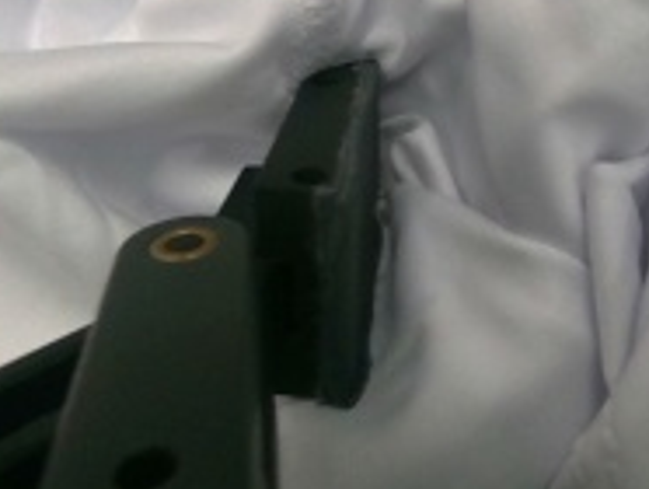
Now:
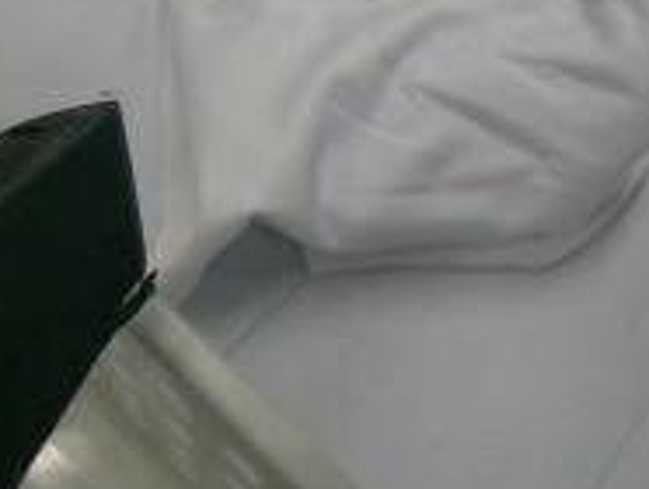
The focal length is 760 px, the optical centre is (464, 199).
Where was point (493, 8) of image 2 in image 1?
out of view
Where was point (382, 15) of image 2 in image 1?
out of view
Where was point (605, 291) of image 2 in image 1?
out of view
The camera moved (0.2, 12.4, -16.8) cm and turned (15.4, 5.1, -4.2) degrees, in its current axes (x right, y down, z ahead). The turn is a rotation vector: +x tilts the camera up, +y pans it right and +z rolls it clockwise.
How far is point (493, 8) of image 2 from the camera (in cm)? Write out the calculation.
In image 1: out of view, so can't triangulate
Depth ≈ 21.1 cm
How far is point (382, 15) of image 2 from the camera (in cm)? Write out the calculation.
In image 1: out of view, so can't triangulate
Depth ≈ 20.6 cm
